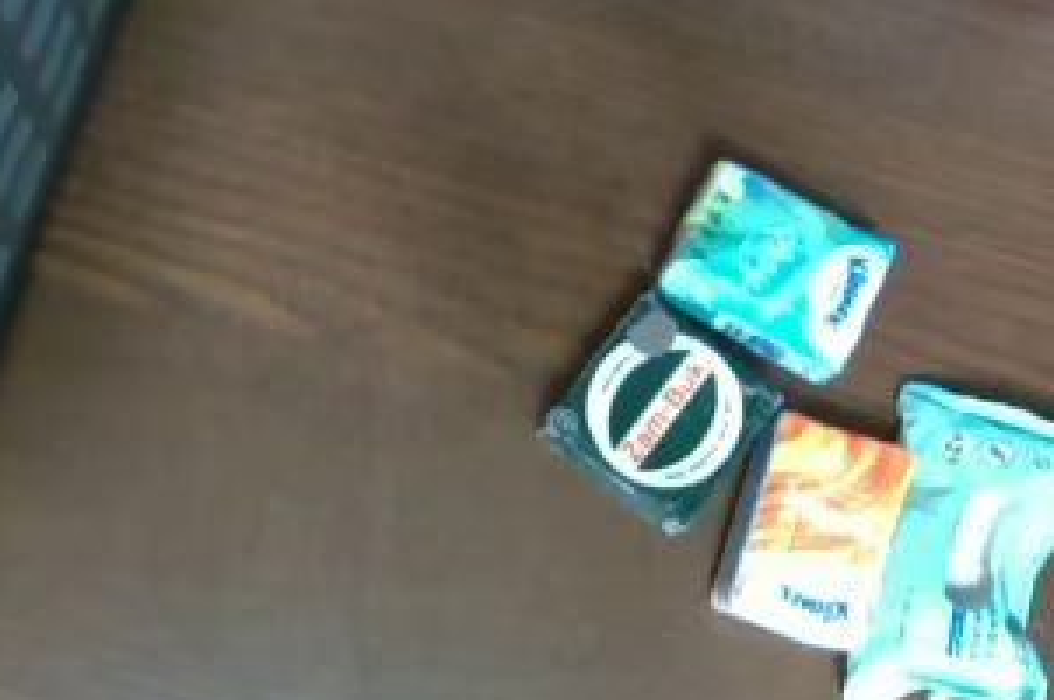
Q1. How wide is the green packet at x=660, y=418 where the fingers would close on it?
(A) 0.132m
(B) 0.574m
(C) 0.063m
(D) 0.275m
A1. C

